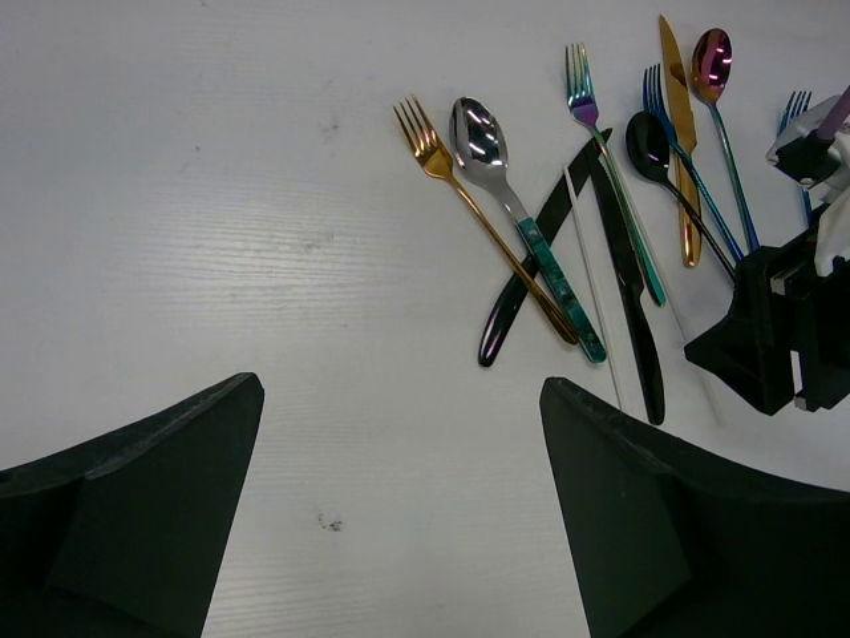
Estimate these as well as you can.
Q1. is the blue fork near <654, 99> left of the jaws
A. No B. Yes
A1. A

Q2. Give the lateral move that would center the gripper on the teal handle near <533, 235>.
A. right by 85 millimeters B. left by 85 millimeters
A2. A

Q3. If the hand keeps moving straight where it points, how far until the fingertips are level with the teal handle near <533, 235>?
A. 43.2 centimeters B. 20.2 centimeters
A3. B

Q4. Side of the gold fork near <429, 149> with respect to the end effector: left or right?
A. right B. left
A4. A

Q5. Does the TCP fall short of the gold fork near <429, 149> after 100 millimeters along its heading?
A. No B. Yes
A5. B

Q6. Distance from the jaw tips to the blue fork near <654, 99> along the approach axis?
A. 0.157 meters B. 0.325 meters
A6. B

